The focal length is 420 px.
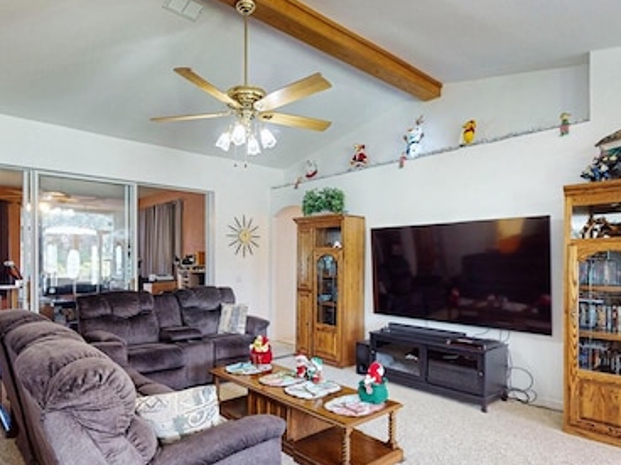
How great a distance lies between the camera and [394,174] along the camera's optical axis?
17.7ft

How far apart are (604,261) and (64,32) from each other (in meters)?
4.56

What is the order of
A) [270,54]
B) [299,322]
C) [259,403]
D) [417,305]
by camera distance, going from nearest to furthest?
[259,403], [270,54], [417,305], [299,322]

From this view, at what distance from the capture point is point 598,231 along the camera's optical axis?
3.61 metres

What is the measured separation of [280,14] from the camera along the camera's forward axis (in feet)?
10.7

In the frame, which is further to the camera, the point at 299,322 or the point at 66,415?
the point at 299,322

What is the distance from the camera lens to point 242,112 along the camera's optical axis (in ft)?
9.64

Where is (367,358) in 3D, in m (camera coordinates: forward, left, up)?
(4.86, -0.61, -1.46)

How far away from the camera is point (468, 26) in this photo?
369cm

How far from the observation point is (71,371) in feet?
4.21

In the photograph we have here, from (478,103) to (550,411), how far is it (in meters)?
3.16

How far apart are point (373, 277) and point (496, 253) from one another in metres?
1.50

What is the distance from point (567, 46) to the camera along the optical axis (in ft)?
12.9

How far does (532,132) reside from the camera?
436 cm

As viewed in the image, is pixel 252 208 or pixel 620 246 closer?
pixel 620 246

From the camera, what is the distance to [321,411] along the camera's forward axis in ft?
8.40

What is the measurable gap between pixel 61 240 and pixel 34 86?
181 cm

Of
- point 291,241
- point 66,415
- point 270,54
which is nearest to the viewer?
point 66,415

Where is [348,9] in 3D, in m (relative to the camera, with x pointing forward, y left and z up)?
(3.45, -0.26, 1.72)

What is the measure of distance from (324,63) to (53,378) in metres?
3.98

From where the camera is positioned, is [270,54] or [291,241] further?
[291,241]

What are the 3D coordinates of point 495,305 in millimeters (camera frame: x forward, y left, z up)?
(4315, -1752, -732)

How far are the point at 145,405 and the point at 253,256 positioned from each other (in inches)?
192
